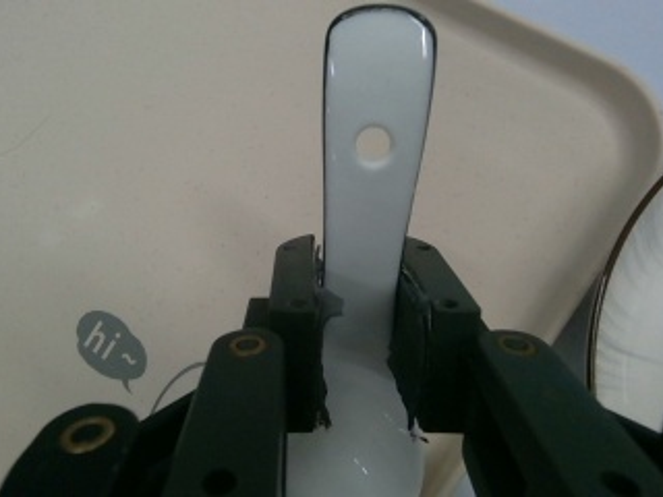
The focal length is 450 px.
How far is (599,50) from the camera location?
172 millimetres

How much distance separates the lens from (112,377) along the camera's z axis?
153 mm

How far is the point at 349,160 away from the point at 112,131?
0.142 m

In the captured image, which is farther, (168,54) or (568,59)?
(168,54)

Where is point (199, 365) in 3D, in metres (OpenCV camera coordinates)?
(-0.045, 0.040, 0.151)

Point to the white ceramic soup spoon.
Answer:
(376,156)

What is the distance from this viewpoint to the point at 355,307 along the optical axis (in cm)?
9.0

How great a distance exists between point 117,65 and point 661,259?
0.215m

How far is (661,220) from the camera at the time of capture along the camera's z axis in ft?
0.424

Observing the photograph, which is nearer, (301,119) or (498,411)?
(498,411)

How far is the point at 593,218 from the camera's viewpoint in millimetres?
150

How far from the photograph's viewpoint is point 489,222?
0.508 feet

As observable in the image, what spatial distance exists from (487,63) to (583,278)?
8.7 centimetres

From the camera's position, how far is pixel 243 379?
0.062 metres

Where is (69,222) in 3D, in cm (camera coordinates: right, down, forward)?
(-10.3, -1.0, 17.3)

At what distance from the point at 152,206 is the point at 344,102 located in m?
0.117

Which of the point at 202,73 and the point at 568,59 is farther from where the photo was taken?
the point at 202,73

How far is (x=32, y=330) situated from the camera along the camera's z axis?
16.2 cm
